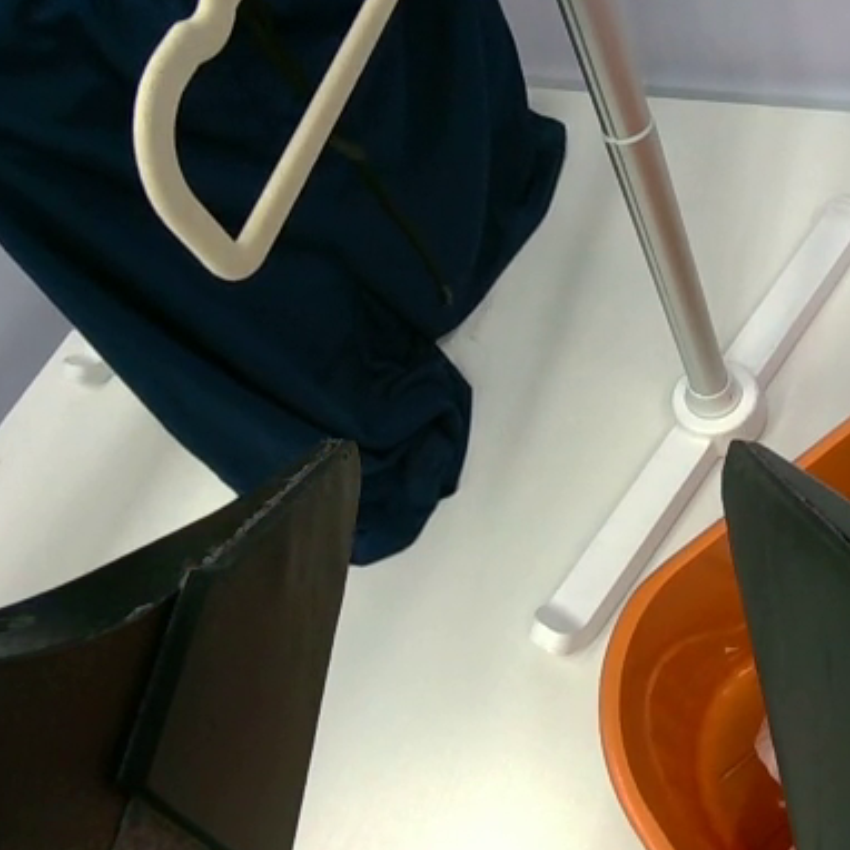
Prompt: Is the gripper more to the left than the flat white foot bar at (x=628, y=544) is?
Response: yep

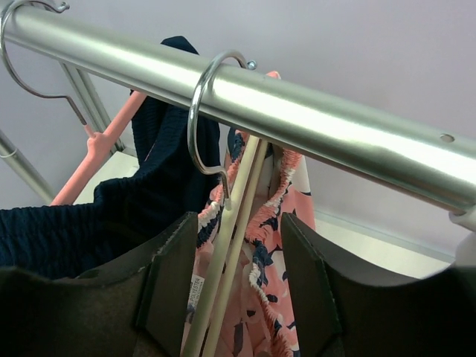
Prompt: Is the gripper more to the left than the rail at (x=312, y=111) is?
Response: yep

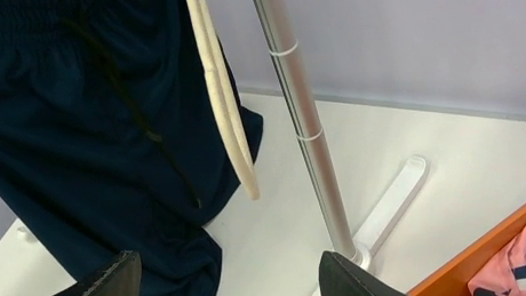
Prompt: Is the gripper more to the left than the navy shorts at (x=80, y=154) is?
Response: nope

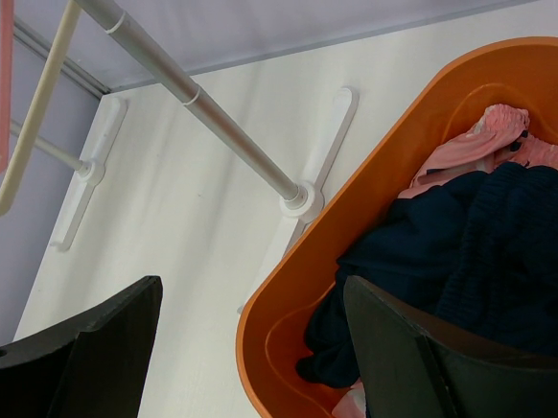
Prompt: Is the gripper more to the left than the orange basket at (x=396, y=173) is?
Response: yep

